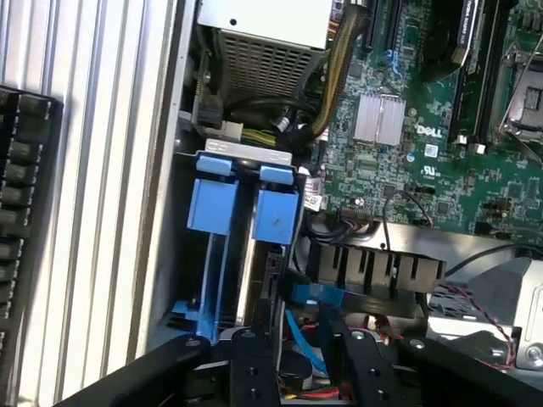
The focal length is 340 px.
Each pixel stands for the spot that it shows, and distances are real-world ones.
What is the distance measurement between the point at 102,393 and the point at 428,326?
0.794 ft

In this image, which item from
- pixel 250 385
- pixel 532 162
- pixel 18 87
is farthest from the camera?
pixel 532 162

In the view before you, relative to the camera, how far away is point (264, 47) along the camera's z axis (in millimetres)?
169

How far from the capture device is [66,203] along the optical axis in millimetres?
319

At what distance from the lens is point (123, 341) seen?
0.338 m

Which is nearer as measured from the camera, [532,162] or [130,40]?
[130,40]

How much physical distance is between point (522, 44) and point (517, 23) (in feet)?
0.068

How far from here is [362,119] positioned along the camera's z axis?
30.7 cm

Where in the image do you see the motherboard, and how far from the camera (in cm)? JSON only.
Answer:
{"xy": [436, 132], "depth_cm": 32.4}

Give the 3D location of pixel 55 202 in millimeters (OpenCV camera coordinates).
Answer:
(-206, -5, 317)

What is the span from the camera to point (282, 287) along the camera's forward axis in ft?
0.601

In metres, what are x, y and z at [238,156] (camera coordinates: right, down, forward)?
(-0.016, -0.026, 0.172)

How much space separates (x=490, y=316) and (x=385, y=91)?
0.713ft

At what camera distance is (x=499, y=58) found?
12.67 inches

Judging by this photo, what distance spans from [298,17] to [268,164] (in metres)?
0.072

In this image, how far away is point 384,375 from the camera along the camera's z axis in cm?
8.2

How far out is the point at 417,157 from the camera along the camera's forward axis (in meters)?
0.324

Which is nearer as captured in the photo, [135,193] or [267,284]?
[267,284]
